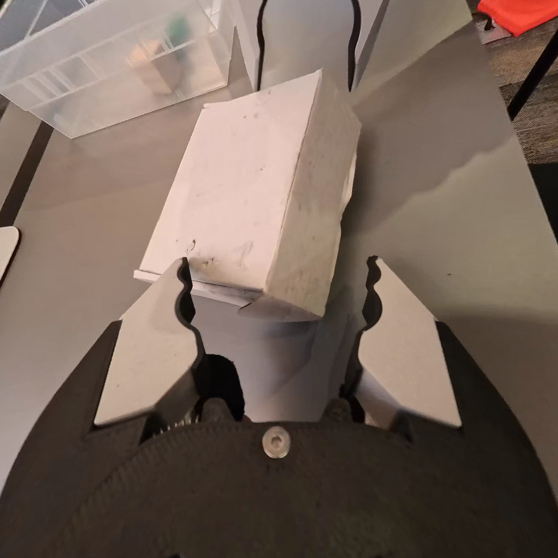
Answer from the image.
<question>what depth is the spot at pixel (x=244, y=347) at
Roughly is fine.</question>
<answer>Estimated at 18 centimetres.</answer>
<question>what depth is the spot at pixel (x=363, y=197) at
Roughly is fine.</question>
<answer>Estimated at 19 centimetres.</answer>
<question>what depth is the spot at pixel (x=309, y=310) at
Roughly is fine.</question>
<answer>Estimated at 14 centimetres.</answer>
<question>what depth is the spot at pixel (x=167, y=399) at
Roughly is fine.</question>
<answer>Estimated at 6 centimetres.</answer>
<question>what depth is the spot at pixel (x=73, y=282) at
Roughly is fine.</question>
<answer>Estimated at 26 centimetres.</answer>
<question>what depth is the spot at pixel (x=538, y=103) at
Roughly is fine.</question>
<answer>Estimated at 93 centimetres.</answer>
